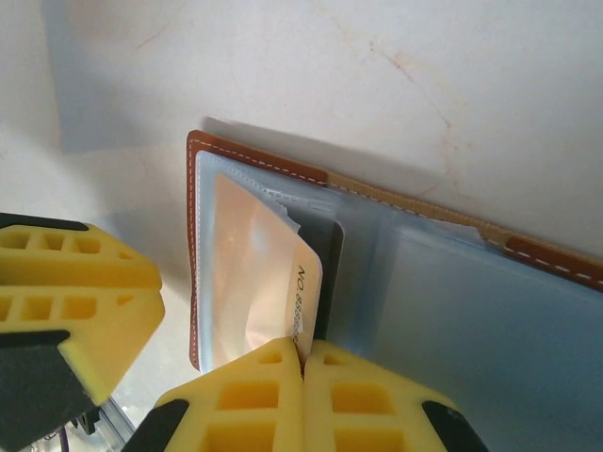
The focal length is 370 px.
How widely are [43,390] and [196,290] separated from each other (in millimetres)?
57

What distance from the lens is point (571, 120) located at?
6.2 centimetres

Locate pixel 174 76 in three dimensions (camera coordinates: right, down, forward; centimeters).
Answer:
(-4.5, -5.4, 13.4)

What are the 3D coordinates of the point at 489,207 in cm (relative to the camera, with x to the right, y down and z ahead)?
(3.8, -0.4, 7.3)

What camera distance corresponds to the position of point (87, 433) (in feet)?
1.13

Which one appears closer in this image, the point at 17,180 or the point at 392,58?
the point at 392,58

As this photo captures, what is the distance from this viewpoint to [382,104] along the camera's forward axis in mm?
83

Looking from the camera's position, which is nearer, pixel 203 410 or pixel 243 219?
pixel 203 410

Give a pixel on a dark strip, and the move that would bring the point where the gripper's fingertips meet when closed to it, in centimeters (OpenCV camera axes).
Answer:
(330, 272), offset (0.7, -2.1, 0.9)

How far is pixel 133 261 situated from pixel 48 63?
14.9 cm

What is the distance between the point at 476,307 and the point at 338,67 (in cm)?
6.3

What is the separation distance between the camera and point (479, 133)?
71 mm

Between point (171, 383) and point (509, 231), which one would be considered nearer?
point (509, 231)

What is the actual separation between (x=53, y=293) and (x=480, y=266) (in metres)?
0.13

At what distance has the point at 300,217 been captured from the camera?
0.10m

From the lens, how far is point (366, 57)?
0.08m

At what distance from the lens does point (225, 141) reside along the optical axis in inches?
4.74

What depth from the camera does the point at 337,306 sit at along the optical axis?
0.343ft
